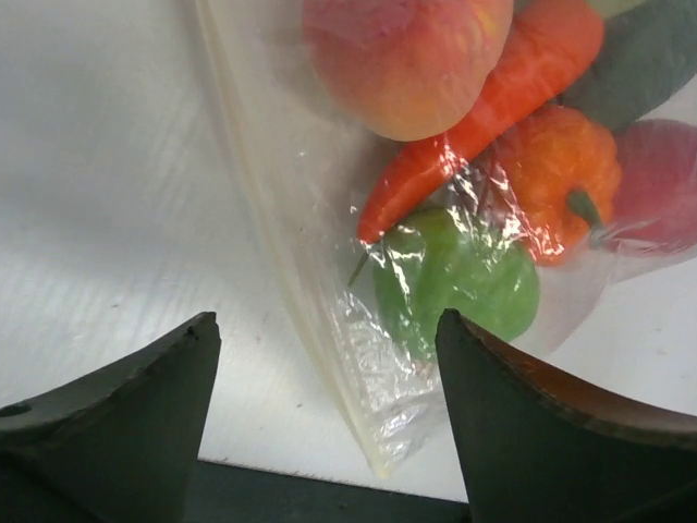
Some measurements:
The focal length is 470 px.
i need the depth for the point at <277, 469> 0.261 metres
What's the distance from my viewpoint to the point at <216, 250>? 0.217 metres
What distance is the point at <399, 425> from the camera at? 0.292 metres
